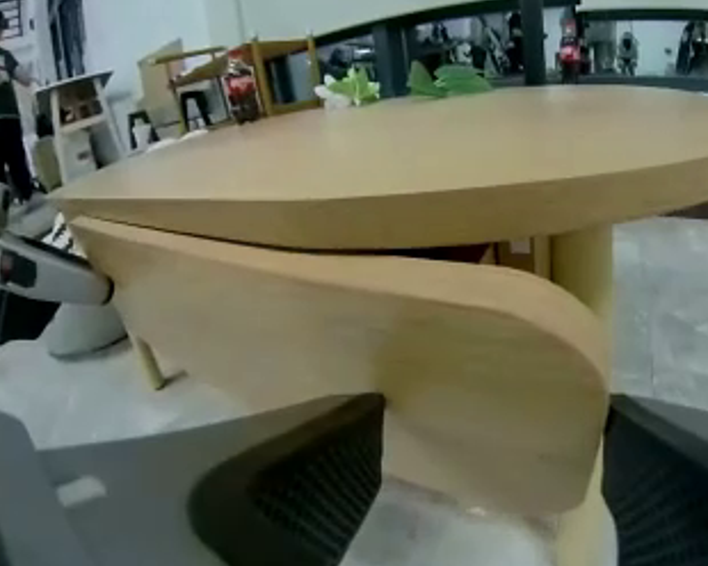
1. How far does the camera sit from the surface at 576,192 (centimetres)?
6.5 cm
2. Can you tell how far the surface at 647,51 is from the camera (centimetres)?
71.8 cm
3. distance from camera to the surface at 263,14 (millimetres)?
1525 mm
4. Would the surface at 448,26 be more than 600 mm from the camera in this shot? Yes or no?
yes
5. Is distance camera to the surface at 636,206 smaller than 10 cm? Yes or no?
yes
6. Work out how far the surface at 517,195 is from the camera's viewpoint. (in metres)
0.070 m
